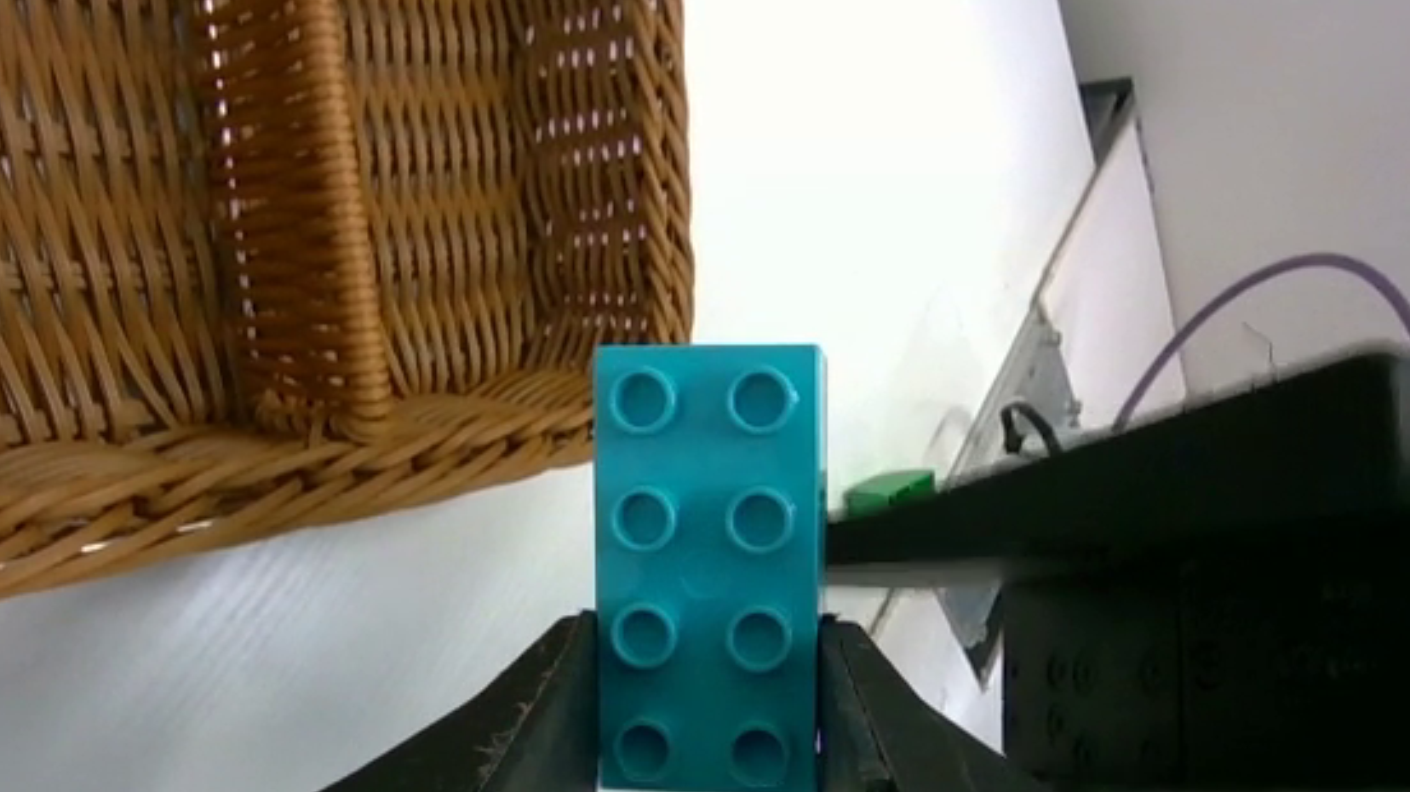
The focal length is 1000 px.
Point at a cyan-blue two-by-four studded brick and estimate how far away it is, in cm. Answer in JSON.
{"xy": [708, 496], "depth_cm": 14.1}
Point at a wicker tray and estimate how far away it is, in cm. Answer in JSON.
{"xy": [305, 185], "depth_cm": 20.4}
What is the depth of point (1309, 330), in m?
0.764
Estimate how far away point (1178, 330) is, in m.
0.826
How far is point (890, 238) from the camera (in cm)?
47.9
